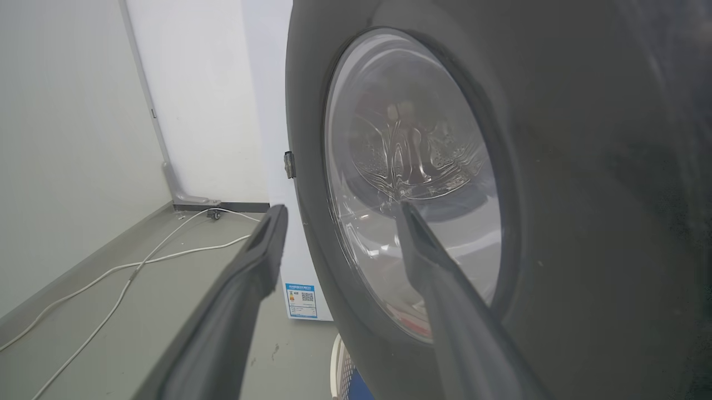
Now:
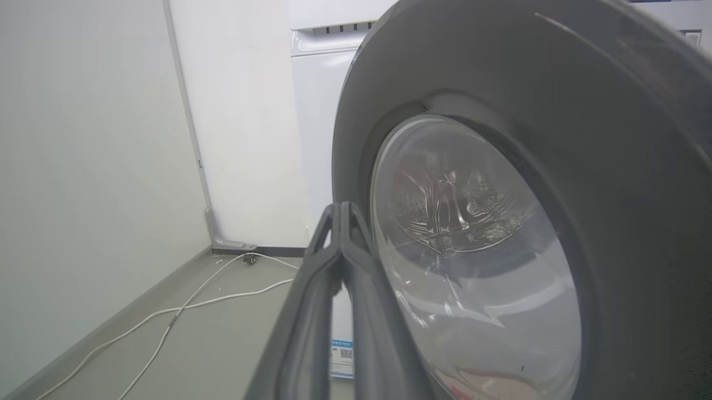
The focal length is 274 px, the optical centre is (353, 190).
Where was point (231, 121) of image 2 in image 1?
[185, 65]
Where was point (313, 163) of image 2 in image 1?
[267, 103]
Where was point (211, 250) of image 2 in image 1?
[172, 206]
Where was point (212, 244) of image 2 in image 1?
[173, 200]
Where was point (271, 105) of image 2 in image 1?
[229, 48]
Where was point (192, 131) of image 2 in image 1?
[142, 76]
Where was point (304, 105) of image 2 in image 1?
[255, 37]
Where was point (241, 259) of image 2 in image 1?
[205, 214]
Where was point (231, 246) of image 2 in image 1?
[194, 201]
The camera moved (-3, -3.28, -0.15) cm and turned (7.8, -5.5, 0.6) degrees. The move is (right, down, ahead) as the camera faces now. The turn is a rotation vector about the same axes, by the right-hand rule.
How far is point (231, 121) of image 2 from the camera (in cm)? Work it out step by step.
Match in image 1: (185, 65)
Lens distortion: small
Corrected for the turn = (185, 65) rotated by (-7.8, 5.5, -0.6) degrees = (225, 114)
Shift in y = 114 − 121 = -7 px, too small to triangulate
Depth ≈ 110.7 cm
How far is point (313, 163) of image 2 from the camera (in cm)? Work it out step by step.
Match in image 1: (267, 103)
Lens distortion: small
Corrected for the turn = (267, 103) rotated by (-7.8, 5.5, -0.6) degrees = (297, 145)
Shift in y = 145 − 163 = -18 px
Pixels from centre = 145 − 190 = -45 px
Depth = (focal length × move down − pixels from centre × move ahead) ÷ shift = (274 × (-3.28) − (-45) × (-0.15)) ÷ (-18) = (-898.72 − 6.75) ÷ (-18) = -905.47 ÷ (-18) = 50.3 cm
